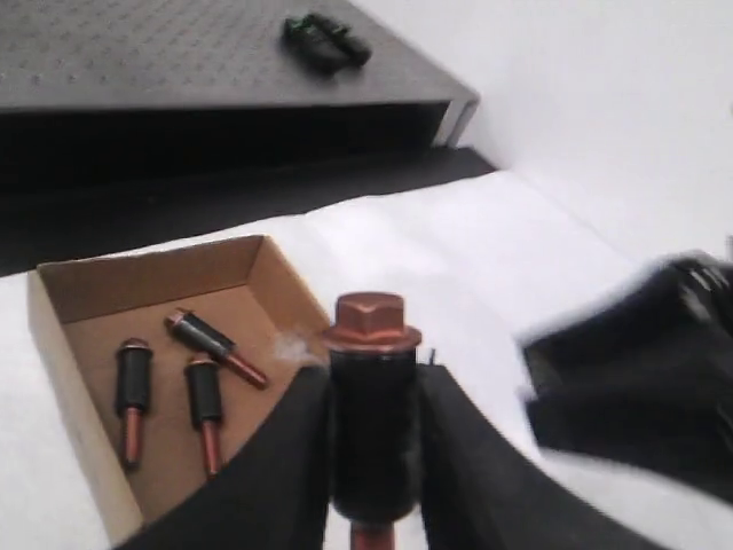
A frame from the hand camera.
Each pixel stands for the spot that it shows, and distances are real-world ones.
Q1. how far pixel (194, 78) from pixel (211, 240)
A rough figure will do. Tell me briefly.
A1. Approximately 6 inches.

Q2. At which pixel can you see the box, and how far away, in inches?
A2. (159, 281), 15 inches

